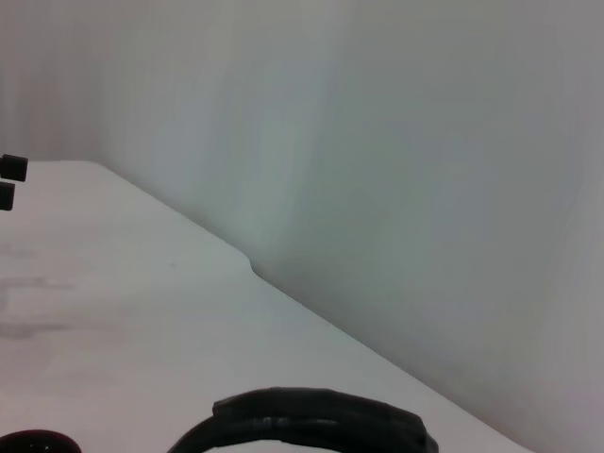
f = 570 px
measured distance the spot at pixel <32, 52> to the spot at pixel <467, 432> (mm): 1041
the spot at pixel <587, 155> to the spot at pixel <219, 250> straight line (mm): 411
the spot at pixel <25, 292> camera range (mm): 503
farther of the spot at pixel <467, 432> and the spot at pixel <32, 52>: spot at pixel <32, 52>
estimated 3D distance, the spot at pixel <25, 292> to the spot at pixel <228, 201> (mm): 264
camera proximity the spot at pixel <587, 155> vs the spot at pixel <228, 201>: spot at pixel <587, 155>
